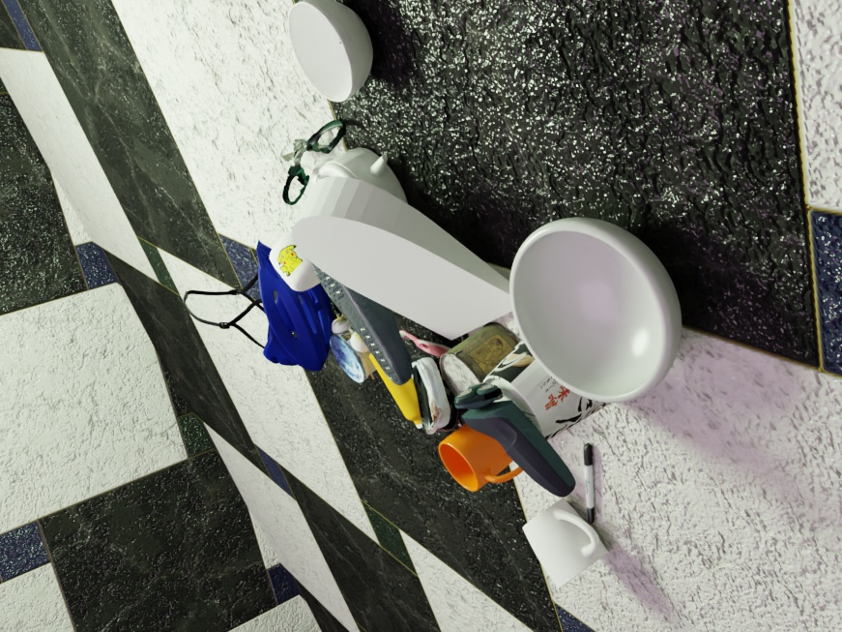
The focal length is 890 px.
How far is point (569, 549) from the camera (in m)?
1.10
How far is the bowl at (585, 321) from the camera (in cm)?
81.7
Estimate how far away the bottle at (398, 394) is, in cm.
136.0
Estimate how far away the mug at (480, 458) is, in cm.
115.9
